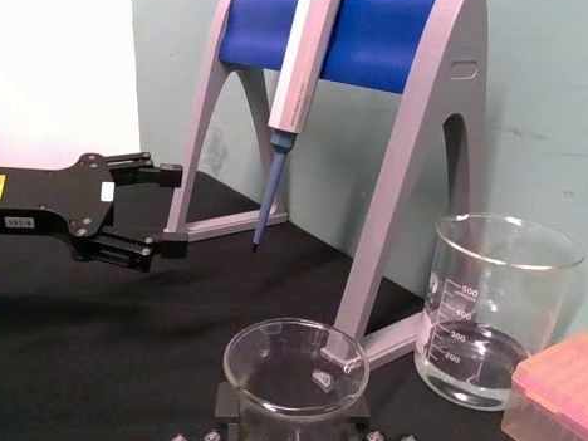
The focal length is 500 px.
So how far away from us is pixel [307, 352] in this picture, in cm?
=> Around 16.3 cm.
Is pixel [168, 21] nearer than 160 cm to the camera or not? (Y/N)
=> Y.
Along the viewing direction, how far away is pixel [182, 416], in cm?
=> Around 31.7 cm.
Compare the depth of pixel [72, 136] and pixel [347, 116]; which is closer to the camera?
=> Pixel [347, 116].
